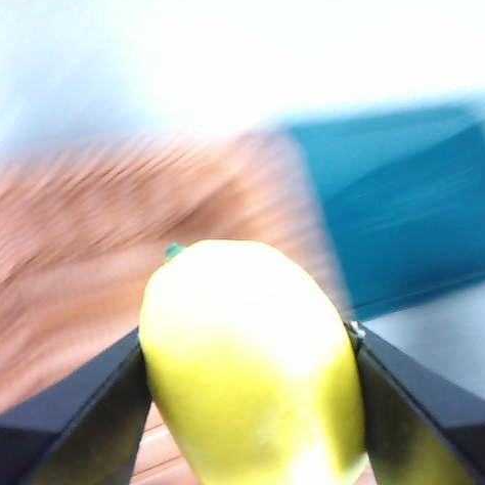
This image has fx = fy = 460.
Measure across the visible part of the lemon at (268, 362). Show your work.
Real size ≈ 4.7 cm
Endpoints: (146, 362), (355, 362)
Size in pixels = 355 - 146 = 209 px
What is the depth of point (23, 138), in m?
0.297
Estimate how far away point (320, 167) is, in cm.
35.1
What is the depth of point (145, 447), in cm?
5.4
